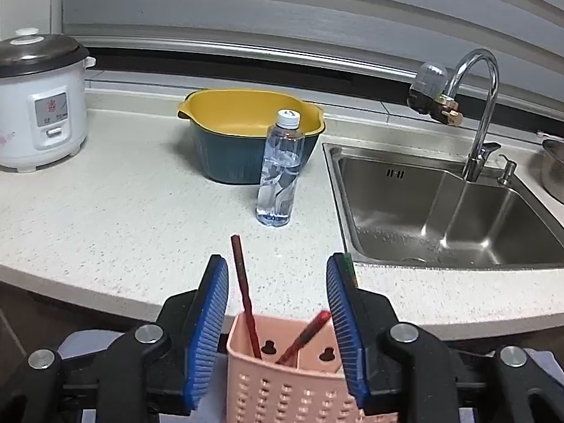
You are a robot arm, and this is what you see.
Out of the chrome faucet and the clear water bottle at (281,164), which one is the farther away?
chrome faucet
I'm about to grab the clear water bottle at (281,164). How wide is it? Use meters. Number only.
0.054
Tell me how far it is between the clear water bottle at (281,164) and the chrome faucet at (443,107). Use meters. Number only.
0.331
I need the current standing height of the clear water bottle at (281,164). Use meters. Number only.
0.177
